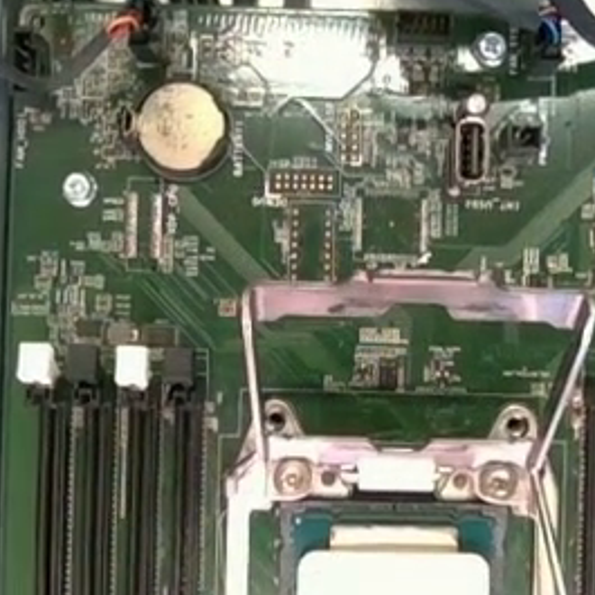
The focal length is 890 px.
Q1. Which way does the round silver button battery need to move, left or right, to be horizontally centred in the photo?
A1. right

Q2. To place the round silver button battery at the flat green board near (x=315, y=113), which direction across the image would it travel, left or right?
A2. right

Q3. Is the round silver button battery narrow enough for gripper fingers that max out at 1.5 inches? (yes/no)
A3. yes

